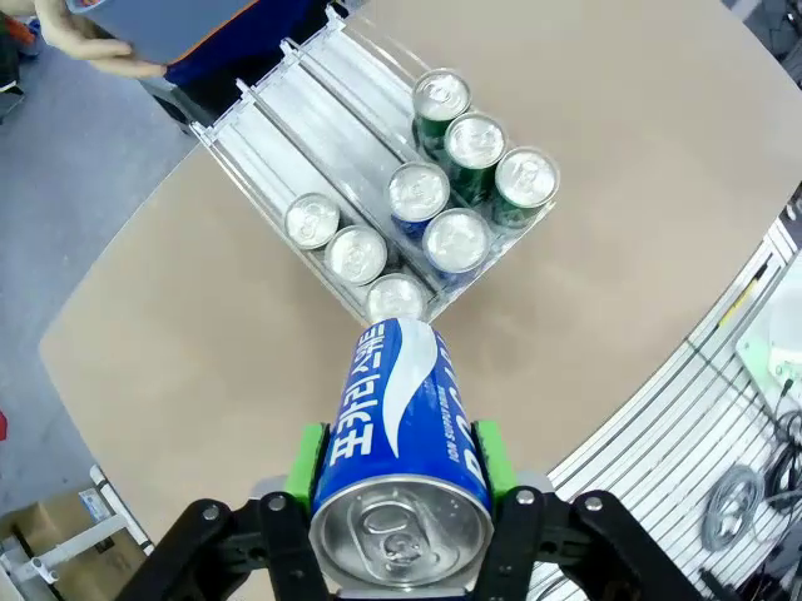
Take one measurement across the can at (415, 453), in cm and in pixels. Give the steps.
Actual size ≈ 4.1 cm
Edge pixels: (327, 449), (476, 456)
Size in pixels = √((476 − 327)² + (456 − 449)²) = 149 px
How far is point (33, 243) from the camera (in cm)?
154.2
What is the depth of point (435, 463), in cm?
10.5
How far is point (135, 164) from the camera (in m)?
1.513
